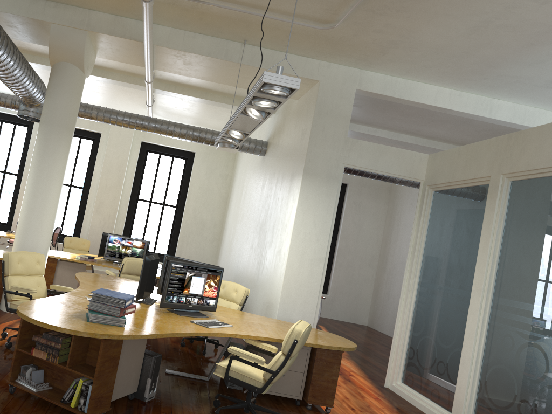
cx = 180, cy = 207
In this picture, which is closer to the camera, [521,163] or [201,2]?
[521,163]

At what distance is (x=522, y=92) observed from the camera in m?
6.69

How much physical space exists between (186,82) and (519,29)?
17.7ft

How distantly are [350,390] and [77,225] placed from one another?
9.21 meters

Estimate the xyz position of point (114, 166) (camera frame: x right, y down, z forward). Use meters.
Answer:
(-1.84, -1.12, 13.36)

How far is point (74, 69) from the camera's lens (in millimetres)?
7031

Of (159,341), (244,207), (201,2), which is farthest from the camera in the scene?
(244,207)

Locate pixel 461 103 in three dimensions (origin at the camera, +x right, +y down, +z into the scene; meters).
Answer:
(4.13, -1.52, 7.03)

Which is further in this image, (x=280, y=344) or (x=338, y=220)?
(x=338, y=220)

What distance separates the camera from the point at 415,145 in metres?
9.86

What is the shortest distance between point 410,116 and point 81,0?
598 centimetres

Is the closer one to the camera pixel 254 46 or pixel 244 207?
pixel 254 46

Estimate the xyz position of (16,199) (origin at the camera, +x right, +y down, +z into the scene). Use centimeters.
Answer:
(-465, -21, 1358)

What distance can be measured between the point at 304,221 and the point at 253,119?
2387 mm

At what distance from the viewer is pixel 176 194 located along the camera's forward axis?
2165cm

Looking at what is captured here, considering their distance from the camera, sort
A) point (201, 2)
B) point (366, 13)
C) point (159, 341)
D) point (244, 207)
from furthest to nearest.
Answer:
point (244, 207) → point (159, 341) → point (201, 2) → point (366, 13)

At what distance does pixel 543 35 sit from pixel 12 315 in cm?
728

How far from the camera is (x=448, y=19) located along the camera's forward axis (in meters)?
5.21

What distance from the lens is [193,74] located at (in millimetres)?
7701

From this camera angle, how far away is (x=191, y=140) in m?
9.68

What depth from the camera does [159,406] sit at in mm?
4364

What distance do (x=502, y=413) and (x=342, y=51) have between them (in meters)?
4.64

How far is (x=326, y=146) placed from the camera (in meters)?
6.88
